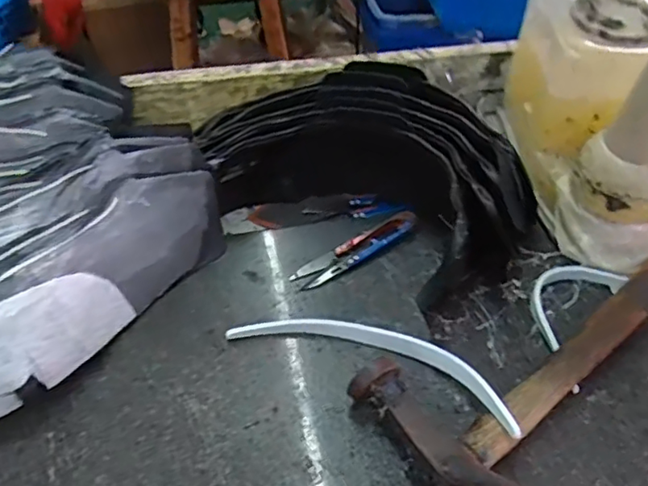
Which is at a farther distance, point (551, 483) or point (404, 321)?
point (404, 321)

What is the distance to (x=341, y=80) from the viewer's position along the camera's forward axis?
47.4cm

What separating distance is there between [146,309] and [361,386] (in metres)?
0.16

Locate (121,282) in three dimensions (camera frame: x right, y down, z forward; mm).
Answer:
(-132, 26, 390)

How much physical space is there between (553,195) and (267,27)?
106.7 cm

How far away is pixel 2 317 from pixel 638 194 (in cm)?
39.0

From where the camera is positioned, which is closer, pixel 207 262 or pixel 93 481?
pixel 93 481

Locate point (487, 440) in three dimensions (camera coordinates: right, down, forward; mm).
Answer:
(89, 108, 318)

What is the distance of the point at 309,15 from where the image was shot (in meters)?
1.82

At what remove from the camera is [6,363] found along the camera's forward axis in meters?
0.33

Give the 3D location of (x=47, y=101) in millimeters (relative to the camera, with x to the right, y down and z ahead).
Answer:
(-218, -112, 479)

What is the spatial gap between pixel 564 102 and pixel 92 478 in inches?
15.33

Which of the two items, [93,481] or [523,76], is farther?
[523,76]

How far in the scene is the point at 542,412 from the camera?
33.0 centimetres

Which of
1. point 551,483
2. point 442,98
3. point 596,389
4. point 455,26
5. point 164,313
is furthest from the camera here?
point 455,26

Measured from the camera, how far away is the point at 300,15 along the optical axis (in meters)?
1.83

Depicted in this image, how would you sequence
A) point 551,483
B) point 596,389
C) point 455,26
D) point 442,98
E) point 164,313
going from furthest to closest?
point 455,26 > point 442,98 > point 164,313 > point 596,389 > point 551,483

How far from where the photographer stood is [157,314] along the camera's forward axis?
1.324 ft

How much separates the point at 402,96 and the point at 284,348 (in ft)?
0.70

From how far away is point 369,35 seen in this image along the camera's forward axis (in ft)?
4.16

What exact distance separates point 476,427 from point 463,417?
0.074ft

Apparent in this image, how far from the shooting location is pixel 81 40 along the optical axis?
64.84 inches

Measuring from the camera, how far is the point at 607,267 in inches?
16.53
